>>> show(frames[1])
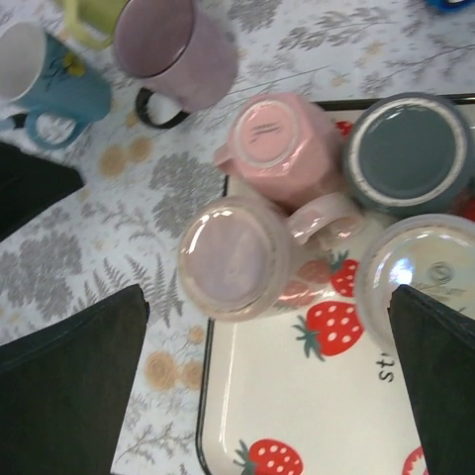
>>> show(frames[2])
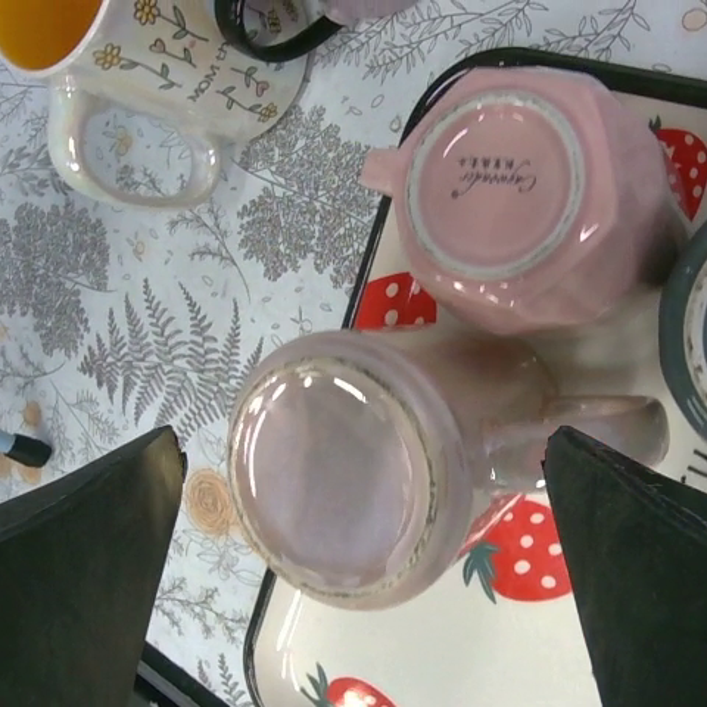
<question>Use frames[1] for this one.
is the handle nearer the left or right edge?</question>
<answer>Left.</answer>
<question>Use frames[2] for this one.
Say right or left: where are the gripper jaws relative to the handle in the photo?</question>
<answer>Right.</answer>
